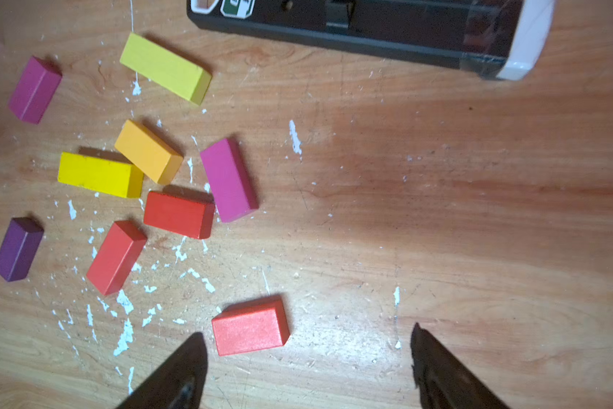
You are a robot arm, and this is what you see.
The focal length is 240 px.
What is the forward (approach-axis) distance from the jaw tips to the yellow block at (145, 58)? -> 0.191 meters along the approach axis.
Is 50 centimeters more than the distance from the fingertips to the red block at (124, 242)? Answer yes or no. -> yes
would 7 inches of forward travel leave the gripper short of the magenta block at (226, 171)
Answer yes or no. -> no
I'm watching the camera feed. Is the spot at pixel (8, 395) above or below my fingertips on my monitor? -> In the picture, the spot at pixel (8, 395) is below the fingertips.
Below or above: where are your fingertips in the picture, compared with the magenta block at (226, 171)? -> In the picture, the fingertips are below the magenta block at (226, 171).
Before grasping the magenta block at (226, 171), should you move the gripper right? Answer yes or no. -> no
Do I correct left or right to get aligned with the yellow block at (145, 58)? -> Confirmed: left.
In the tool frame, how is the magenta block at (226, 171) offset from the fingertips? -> The gripper should go 0.071 meters left, 0.021 meters up and 0.129 meters forward.
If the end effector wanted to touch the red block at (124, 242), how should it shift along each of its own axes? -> In the end effector's own frame, reaching the red block at (124, 242) takes a move of 0.171 meters left, 0.040 meters down and 0.121 meters forward.
